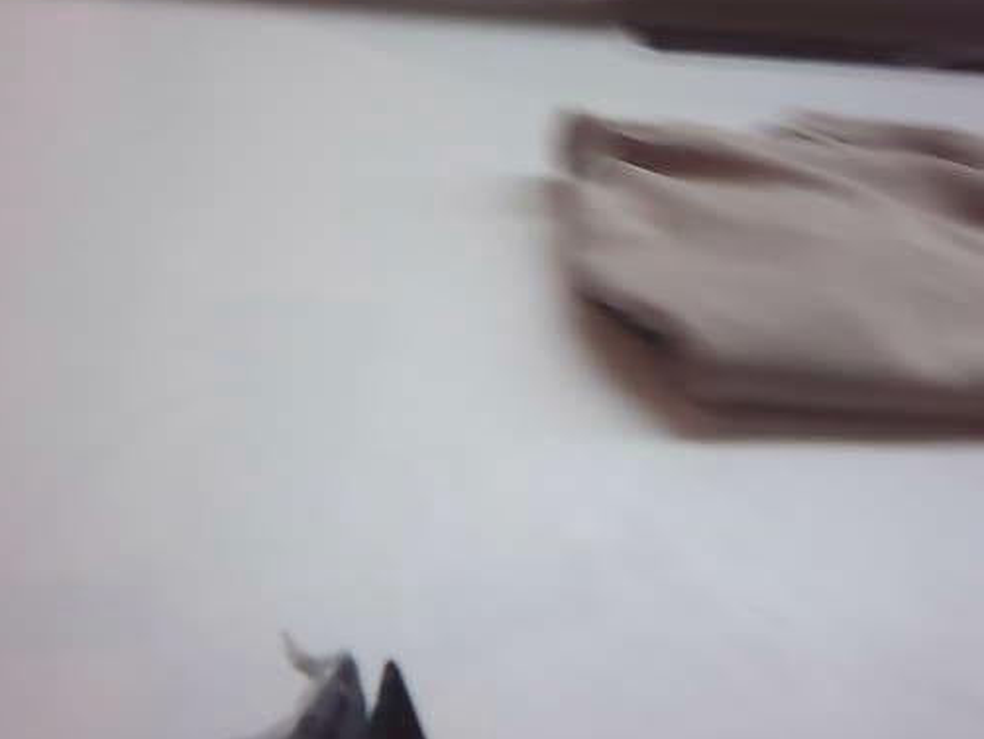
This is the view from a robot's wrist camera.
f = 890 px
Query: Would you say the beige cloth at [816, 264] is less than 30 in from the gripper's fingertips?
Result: yes
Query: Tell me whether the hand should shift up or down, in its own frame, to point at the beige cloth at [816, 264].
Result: down
